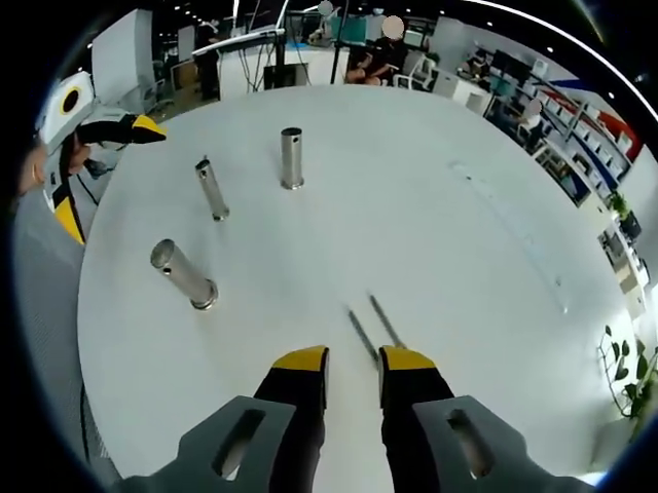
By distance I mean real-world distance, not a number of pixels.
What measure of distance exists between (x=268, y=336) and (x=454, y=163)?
0.364 m

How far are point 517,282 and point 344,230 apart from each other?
21.2 centimetres

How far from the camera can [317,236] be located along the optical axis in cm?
19.3

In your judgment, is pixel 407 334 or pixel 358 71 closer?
pixel 407 334

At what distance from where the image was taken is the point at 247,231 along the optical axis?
18.5cm

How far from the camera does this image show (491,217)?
0.250m

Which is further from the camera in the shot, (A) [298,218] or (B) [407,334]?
(A) [298,218]

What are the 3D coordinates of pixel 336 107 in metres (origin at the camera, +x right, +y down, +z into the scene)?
(-0.012, -0.295, 0.379)

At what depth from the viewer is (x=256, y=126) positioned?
30.1 cm

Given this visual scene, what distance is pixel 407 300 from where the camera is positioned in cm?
16.9

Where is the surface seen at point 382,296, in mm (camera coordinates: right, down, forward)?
(32, 36, 169)

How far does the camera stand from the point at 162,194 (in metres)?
0.199

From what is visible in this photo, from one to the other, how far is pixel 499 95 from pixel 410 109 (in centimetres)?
356.0

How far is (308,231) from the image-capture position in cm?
19.4

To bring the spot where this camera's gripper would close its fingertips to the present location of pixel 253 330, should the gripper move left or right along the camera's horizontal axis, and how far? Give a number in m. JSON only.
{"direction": "left", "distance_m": 0.068}

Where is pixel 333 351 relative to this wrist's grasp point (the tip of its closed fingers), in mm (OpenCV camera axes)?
(-10, 9, 15)

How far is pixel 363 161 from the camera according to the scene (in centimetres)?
26.8

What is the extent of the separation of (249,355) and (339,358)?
64 mm

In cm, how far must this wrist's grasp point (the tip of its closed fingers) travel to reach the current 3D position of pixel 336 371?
2.4

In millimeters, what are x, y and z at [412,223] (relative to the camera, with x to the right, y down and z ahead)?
(73, -28, 218)

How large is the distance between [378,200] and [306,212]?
0.258 ft

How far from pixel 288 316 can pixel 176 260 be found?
0.286ft

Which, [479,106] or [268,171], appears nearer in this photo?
[268,171]

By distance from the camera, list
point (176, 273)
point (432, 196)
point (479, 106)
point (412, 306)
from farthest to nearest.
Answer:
1. point (479, 106)
2. point (432, 196)
3. point (412, 306)
4. point (176, 273)

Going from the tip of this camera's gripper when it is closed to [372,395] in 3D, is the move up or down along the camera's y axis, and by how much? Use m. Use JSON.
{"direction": "down", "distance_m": 0.038}

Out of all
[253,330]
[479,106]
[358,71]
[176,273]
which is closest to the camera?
[176,273]

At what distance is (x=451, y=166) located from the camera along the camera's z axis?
30.5cm
